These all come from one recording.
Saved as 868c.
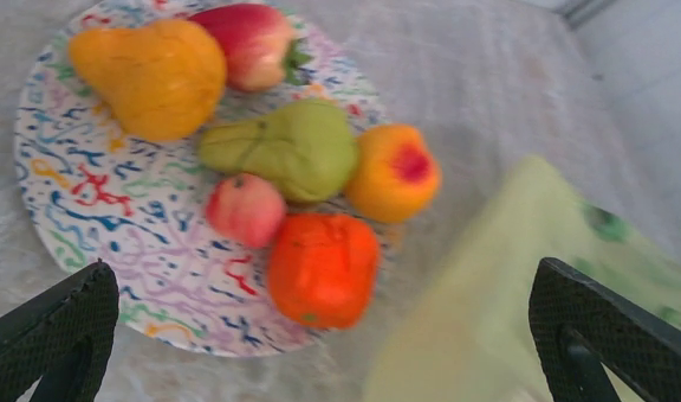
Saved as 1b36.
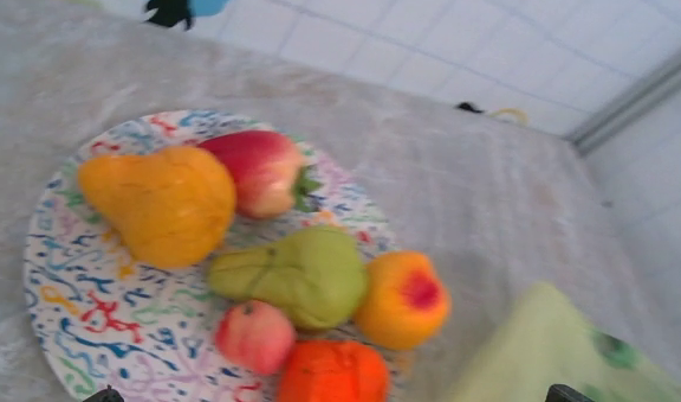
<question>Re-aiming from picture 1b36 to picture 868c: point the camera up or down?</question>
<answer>down</answer>
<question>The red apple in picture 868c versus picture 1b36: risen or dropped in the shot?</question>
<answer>risen</answer>
